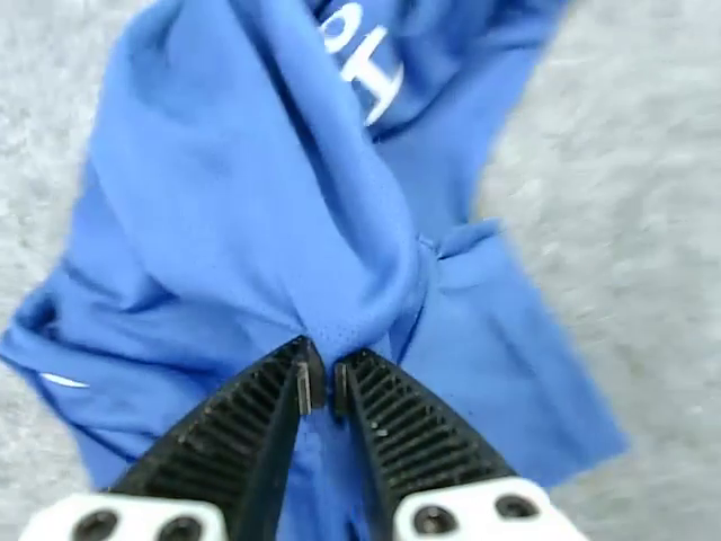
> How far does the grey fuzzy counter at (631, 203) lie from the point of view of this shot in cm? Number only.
16.4
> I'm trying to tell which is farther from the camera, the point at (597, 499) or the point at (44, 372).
point at (597, 499)
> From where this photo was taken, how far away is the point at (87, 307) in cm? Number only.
15.2
